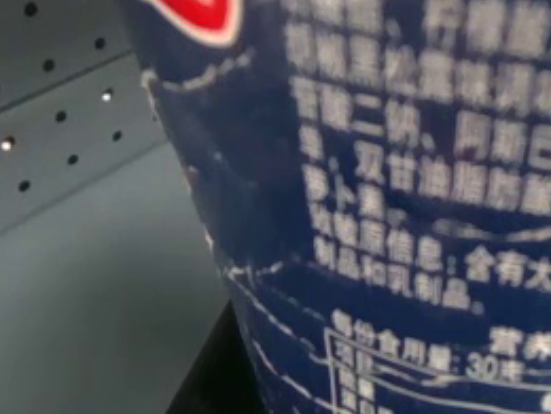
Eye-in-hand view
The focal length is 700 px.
Q1. Depth of the surface at [60, 385] from the viewer, in centimetres? A rough figure will do. Number only.
A1. 25

Q2. the depth at the surface at [104, 143], in centimetres? A rough figure will do. Number only.
A2. 30

Q3. Can you tell how far the surface at [45, 234] is from the camera, in centimetres? A rough figure will do. Number only.
A3. 29

Q4. Estimate depth: the surface at [70, 75]. Measure in centimetres. A rough figure will do. Number only.
A4. 28

Q5. What depth would a depth sensor at the camera report for the surface at [49, 81], in centimetres? A rough figure will do. Number only.
A5. 27

Q6. How far does the surface at [157, 378] lie from the point of view of this shot, in centimetres? A rough figure will do. Number only.
A6. 25

Q7. How far does the camera sit from the surface at [1, 245], in centimetres? A rough figure will do. Number only.
A7. 28

